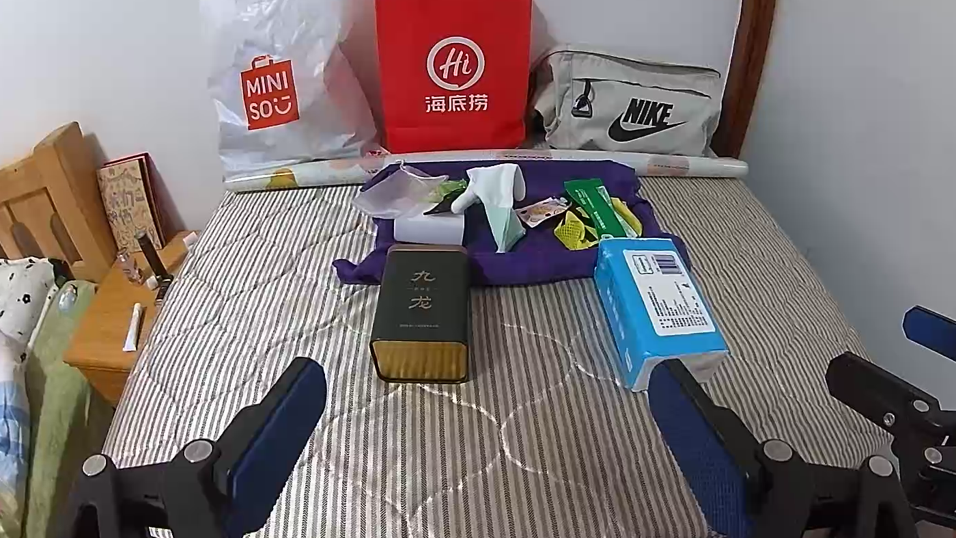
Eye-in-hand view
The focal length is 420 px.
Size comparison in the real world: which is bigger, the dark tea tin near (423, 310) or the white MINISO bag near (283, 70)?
white MINISO bag
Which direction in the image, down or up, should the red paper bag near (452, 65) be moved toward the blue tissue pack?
down
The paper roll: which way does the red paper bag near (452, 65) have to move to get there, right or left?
right
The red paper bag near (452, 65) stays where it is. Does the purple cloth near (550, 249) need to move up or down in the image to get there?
up
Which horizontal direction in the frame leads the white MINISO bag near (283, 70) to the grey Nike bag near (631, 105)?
right
